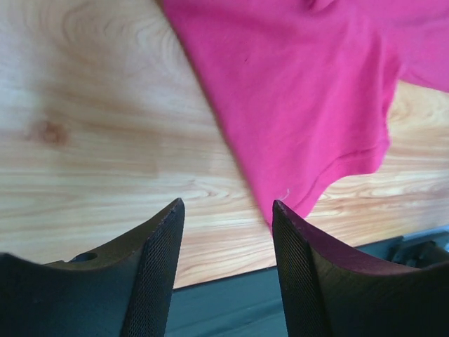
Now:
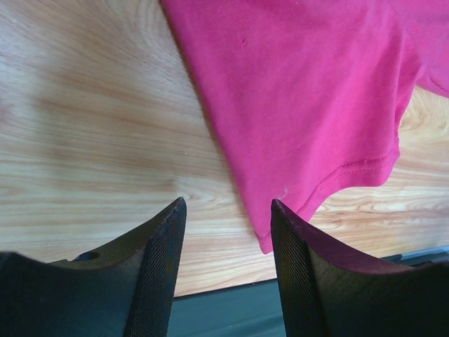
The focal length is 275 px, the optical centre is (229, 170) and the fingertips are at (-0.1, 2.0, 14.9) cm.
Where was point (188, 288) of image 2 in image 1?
[209, 275]
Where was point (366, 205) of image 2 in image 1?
[364, 191]
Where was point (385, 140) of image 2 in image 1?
[375, 131]
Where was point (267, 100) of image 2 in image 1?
[269, 107]
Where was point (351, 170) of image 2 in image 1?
[347, 160]
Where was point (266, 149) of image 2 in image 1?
[271, 149]
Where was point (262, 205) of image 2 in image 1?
[271, 198]
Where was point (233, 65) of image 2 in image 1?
[238, 81]
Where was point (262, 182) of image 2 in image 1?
[269, 177]
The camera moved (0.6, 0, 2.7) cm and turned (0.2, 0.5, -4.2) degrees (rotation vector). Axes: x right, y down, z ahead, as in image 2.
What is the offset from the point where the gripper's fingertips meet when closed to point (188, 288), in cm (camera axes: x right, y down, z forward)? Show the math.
Match in image 1: (209, 275)
Lens distortion: small
Corrected for the turn = (209, 275) rotated by (-0.2, -0.5, 4.2) degrees = (199, 274)
Disparity in y = 274 − 288 = -14 px
Pixels from centre = 274 − 170 = 104 px
Depth = (focal length × move down − pixels from centre × move ahead) ÷ disparity = (275 × 0 − 104 × 2.7) ÷ (-14) = (0 − 280.8) ÷ (-14) = -280.8 ÷ (-14) = 20.1 cm
Right of the camera = (x − centre x) × depth ÷ focal length = (188 − 229) × 20.1 ÷ 275 = -3.0 cm
Down from the camera = (y − centre y) × depth ÷ focal length = (288 − 170) × 20.1 ÷ 275 = 8.6 cm
From the fingertips = (right, down, depth) − fingertips = (-3.0, 8.6, 20.1) − (-0.1, 2.0, 14.9) = (-2.9, 6.6, 5.2) cm
Between the fingers? no
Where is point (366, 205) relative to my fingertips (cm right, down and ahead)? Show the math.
Match in image 1: (364, 191)
Lens distortion: small
Corrected for the turn = (364, 191) rotated by (-0.2, -0.5, 4.2) degrees = (359, 202)
Disparity in x = 359 − 366 = -7 px, too small to triangulate
Depth ≈ 26.7 cm
Right of the camera ≈ 13.5 cm
Down from the camera ≈ 3.4 cm
From the fingertips = (right, down, depth) − fingertips = (13.5, 3.4, 26.7) − (-0.1, 2.0, 14.9) = (13.6, 1.4, 11.8) cm
Between the fingers? no
